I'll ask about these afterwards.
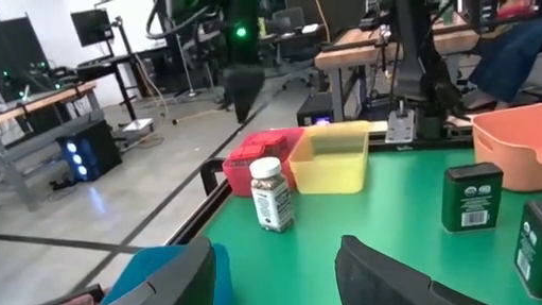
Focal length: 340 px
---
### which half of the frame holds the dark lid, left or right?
right

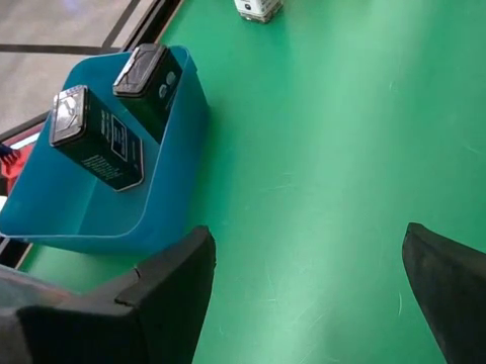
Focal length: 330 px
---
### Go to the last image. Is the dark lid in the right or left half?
left

